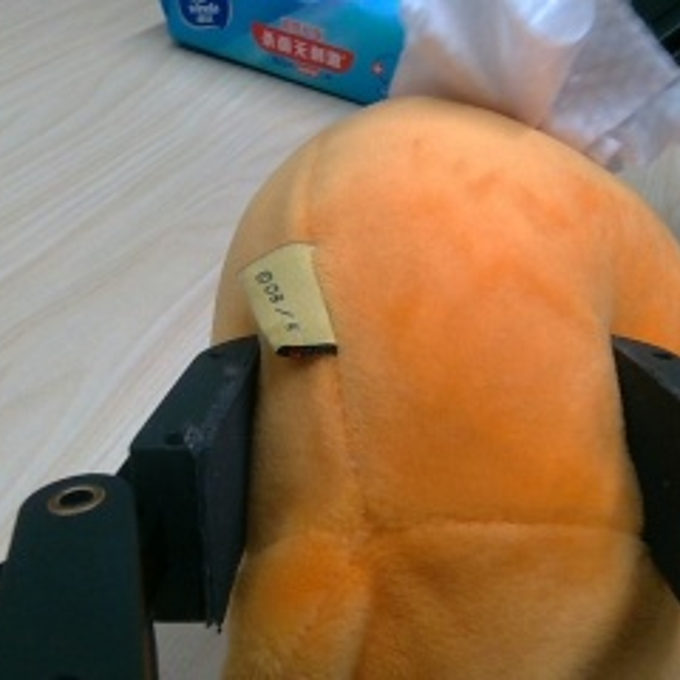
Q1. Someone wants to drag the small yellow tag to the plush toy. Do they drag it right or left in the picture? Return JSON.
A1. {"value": "right"}

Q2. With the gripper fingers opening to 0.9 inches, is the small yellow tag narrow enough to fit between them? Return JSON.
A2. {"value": true}

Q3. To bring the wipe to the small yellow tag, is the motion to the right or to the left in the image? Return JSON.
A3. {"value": "left"}

